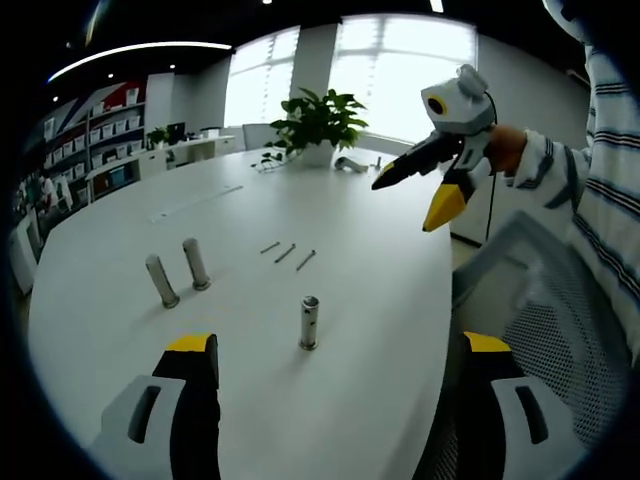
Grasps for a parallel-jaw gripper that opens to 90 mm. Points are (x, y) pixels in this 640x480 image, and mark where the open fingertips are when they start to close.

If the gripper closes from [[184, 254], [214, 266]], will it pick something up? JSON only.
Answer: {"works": true}

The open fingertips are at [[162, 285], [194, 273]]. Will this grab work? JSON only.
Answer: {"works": false, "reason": "finger_hits_object"}

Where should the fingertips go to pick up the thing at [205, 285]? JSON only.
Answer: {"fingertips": [[180, 268], [211, 258]]}

